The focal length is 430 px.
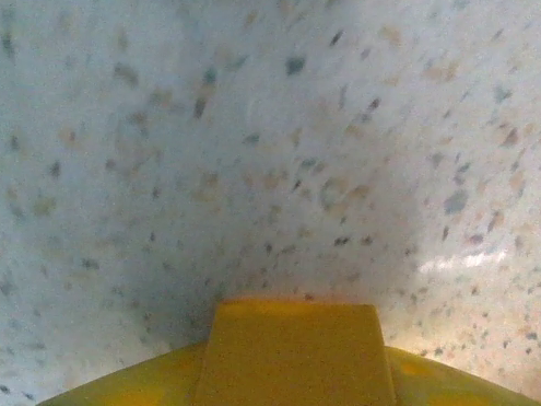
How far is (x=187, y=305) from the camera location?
86 millimetres

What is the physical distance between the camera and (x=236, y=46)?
2.52 inches

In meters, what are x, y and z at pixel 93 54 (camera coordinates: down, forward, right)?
(-0.022, 0.064, -0.026)

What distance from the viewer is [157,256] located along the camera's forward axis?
8.0cm

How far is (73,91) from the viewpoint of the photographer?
0.066 m

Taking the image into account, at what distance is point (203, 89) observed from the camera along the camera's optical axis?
0.219ft

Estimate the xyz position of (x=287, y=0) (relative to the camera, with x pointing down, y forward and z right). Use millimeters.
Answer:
(-29, 61, 3)

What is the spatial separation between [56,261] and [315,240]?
0.048 metres

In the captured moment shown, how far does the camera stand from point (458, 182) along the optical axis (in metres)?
0.075

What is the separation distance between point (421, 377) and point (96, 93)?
71mm

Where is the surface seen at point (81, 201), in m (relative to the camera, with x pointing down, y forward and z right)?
(0.000, 0.075, -0.033)

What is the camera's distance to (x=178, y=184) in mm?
74

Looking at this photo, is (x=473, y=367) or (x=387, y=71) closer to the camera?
(x=387, y=71)

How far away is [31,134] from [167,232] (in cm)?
2.7

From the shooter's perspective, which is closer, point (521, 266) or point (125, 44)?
point (125, 44)

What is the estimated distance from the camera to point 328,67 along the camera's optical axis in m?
0.066

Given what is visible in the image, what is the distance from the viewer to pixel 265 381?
0.230 ft

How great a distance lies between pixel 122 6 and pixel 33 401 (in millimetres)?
88

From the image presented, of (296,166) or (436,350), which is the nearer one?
(296,166)

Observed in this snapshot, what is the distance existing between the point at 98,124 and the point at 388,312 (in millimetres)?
66

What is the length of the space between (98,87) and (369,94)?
0.042 metres
